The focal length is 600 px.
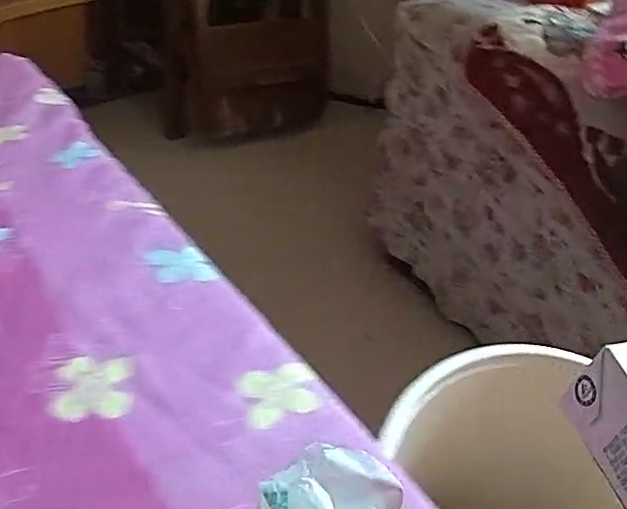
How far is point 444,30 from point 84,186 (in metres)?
0.565

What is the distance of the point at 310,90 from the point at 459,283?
765 millimetres

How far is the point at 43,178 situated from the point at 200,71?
0.954 meters

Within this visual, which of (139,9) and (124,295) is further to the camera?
(139,9)

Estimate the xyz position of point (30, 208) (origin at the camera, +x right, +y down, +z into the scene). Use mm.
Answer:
(-177, -37, 348)

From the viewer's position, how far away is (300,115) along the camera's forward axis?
1.481 metres

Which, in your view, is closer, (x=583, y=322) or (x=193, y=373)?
(x=193, y=373)

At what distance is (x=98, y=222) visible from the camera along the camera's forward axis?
1.112 feet

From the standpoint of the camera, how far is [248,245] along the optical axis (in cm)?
107.9

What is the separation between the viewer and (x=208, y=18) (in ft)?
4.323

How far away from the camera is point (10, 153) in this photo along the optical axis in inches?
16.17

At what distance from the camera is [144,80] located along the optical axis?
1.607m

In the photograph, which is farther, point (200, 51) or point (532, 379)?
point (200, 51)

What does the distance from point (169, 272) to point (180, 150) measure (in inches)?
44.32

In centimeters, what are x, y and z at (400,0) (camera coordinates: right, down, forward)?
(22.8, -69.4, 148.0)

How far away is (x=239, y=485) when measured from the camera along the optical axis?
0.206 meters

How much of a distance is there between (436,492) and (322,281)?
0.585 metres

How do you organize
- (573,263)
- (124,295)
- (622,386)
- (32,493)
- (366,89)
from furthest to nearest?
(366,89) > (573,263) > (124,295) > (32,493) > (622,386)

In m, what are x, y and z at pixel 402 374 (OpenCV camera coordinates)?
(0.133, 0.175, 0.857)

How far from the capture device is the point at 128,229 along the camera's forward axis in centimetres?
33.4

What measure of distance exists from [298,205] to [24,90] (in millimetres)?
733

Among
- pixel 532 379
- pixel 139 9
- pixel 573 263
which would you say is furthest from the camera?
pixel 139 9

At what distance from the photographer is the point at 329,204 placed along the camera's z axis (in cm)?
121.9
